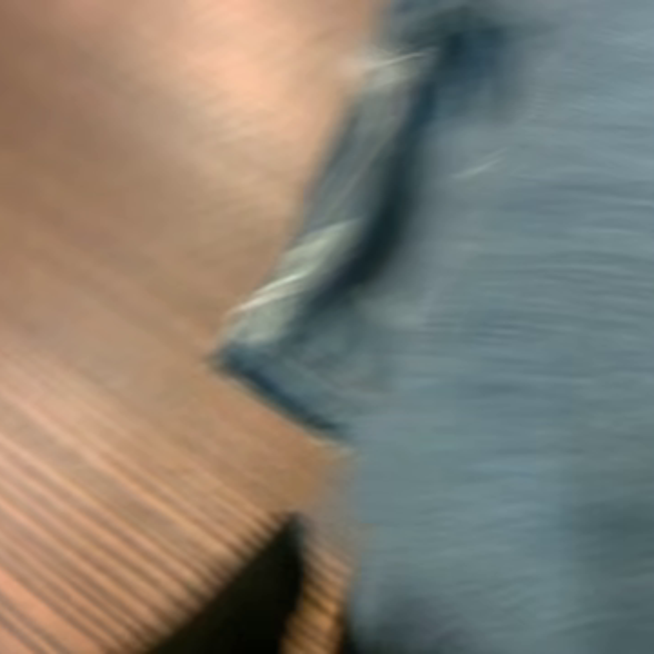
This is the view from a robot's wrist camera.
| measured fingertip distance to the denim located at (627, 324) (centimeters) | 13.2 |
